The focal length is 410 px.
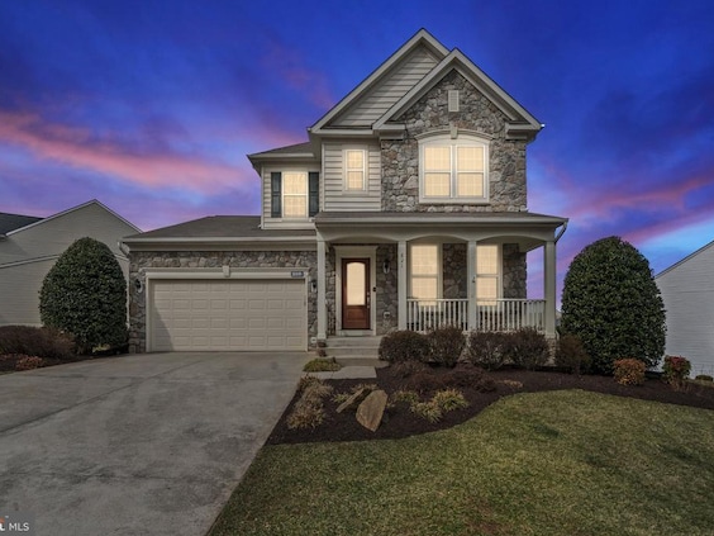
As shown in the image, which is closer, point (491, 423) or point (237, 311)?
point (491, 423)

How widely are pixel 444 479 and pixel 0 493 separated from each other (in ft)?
13.3

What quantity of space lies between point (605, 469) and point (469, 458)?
141cm

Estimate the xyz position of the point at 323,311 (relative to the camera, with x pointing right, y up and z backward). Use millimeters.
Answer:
(-924, -1172, -11080)

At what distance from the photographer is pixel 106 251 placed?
1153 centimetres

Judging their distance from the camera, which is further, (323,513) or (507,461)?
(507,461)

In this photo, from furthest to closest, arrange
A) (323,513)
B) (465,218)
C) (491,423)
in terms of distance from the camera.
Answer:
(465,218), (491,423), (323,513)

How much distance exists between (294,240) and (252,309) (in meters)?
2.47

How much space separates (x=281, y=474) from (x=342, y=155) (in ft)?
33.6

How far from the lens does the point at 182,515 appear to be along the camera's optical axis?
10.9ft

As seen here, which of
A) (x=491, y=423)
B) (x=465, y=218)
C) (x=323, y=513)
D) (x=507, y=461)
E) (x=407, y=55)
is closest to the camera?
(x=323, y=513)

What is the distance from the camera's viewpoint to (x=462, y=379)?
678 centimetres

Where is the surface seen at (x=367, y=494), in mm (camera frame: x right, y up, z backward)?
(94, -2015, -3604)

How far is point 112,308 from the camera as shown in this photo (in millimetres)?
11175

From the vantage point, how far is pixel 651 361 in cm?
810

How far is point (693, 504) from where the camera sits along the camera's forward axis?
3.73 metres

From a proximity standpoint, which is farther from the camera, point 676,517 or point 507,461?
point 507,461

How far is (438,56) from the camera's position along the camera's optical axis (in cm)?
1302

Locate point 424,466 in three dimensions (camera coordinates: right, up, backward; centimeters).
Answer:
(69, -202, -412)

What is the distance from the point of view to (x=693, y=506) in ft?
12.2

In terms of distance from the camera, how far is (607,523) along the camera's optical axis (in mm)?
3338

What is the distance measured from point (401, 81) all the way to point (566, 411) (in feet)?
35.8

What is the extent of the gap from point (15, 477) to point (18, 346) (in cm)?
792
